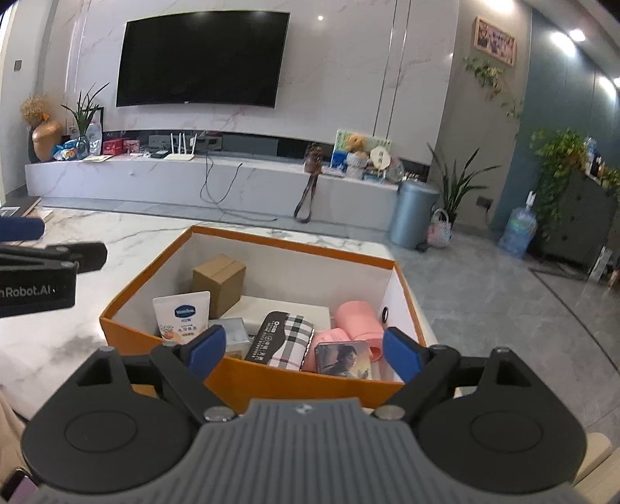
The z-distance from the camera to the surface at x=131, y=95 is 1528 millimeters.
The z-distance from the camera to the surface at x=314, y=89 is 1663 millimeters.
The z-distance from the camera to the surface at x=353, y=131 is 1817 millimeters.
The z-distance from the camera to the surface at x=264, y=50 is 1456 millimeters.
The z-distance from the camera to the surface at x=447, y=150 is 1869 millimeters.
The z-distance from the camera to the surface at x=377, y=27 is 1428 millimeters.
